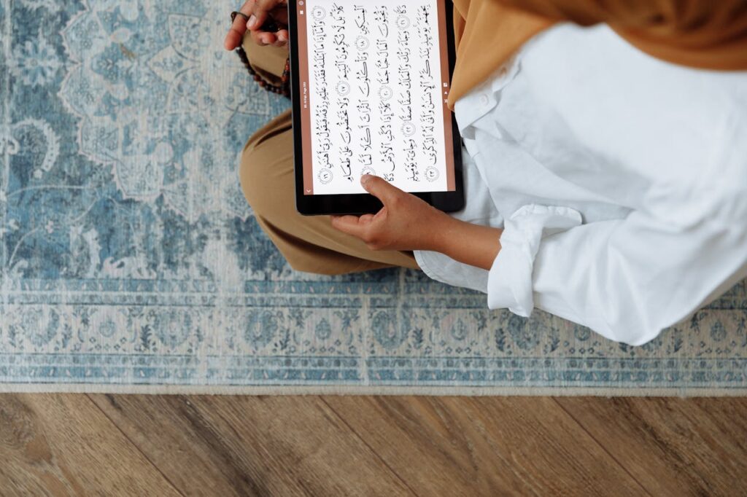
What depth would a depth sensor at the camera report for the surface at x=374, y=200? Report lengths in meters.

Approx. 0.922 metres

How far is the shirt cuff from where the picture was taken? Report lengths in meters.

Approx. 0.807 metres

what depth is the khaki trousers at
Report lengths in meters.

Approx. 1.011 metres

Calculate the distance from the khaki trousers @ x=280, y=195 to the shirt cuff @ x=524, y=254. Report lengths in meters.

Approx. 0.340 metres

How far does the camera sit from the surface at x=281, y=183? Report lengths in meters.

Approx. 1.009 metres

